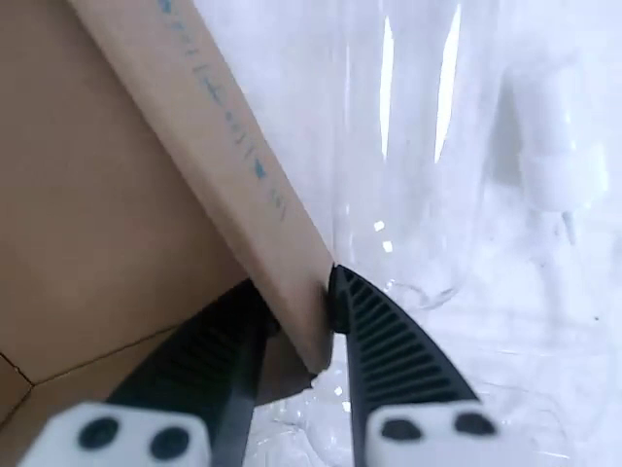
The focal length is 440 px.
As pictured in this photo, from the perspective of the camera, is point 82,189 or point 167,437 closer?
point 167,437

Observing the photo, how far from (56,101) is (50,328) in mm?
90

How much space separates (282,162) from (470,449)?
102mm

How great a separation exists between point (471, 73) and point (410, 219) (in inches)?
2.00

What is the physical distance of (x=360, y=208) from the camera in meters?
0.154

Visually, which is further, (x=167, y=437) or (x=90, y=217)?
(x=90, y=217)

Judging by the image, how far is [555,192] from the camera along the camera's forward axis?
14.2 cm

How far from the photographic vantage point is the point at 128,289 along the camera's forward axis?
166 mm

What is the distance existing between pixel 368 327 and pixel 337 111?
6.9 centimetres

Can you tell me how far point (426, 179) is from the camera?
0.487 ft

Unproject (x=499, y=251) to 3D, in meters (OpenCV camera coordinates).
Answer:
(0.065, 0.007, 0.161)

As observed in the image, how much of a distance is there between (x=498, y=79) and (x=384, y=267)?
0.242 feet

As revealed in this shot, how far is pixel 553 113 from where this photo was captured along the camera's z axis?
0.136 meters

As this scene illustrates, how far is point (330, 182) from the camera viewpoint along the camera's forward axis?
150 millimetres

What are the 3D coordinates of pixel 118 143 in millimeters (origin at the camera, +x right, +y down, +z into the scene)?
(-66, -29, 144)

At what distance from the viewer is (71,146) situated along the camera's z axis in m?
0.144

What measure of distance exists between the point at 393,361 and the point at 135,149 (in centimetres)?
10.7

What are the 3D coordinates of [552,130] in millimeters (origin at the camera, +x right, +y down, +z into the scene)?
(73, -32, 138)

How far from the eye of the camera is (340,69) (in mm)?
133

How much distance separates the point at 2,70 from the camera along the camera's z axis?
0.437 ft
